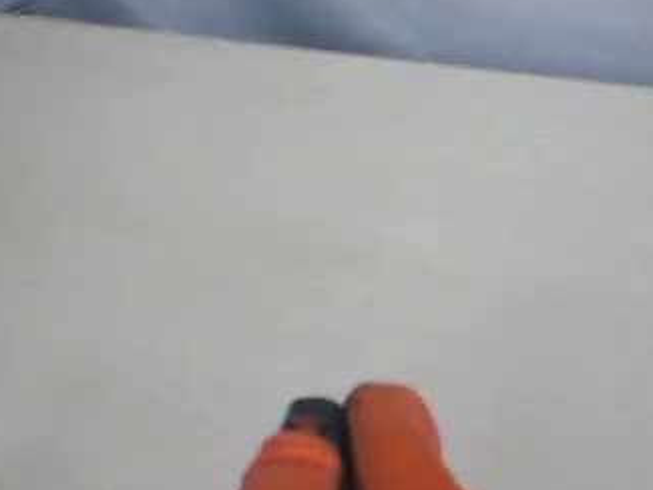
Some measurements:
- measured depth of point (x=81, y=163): 653 millimetres
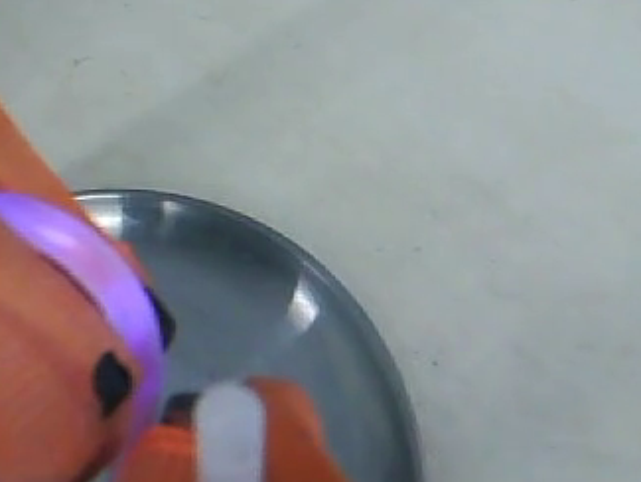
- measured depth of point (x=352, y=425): 306 millimetres
